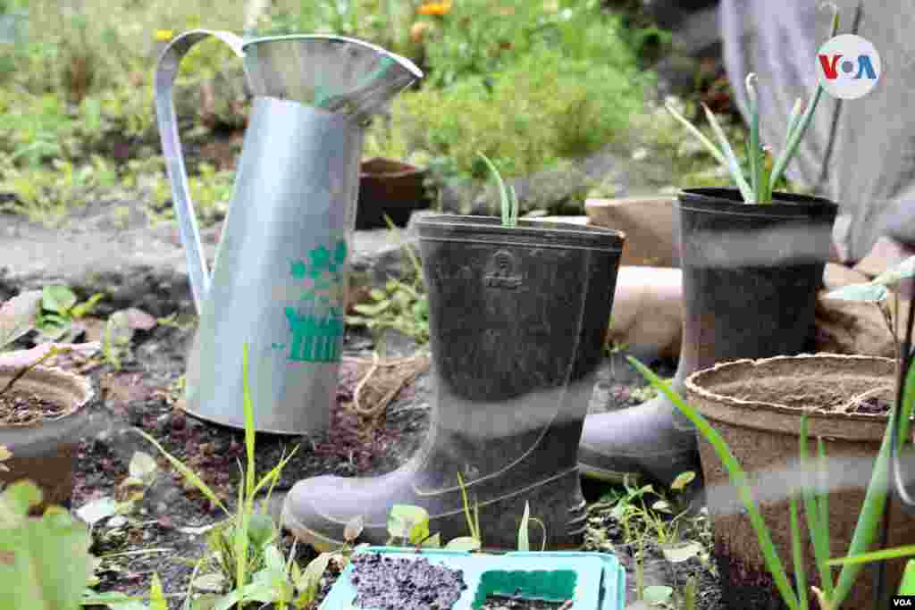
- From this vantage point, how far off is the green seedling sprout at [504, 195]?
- 1.36 m
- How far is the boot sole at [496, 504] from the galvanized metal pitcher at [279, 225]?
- 0.38 m
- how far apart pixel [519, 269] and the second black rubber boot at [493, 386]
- 0.11 m
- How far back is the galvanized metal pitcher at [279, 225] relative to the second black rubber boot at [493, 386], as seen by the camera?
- 0.21 m
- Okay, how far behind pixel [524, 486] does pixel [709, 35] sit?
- 1.87 m
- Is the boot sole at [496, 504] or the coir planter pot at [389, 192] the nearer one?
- The boot sole
